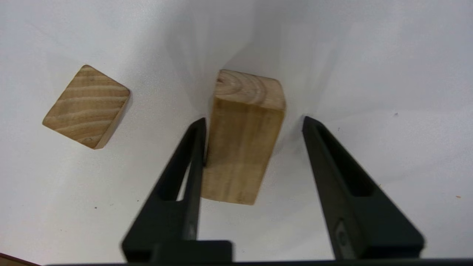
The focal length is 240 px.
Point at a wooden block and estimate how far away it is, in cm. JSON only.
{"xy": [248, 110], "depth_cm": 10.4}
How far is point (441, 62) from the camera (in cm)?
10.8
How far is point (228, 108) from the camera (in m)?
0.103
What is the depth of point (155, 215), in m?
0.079
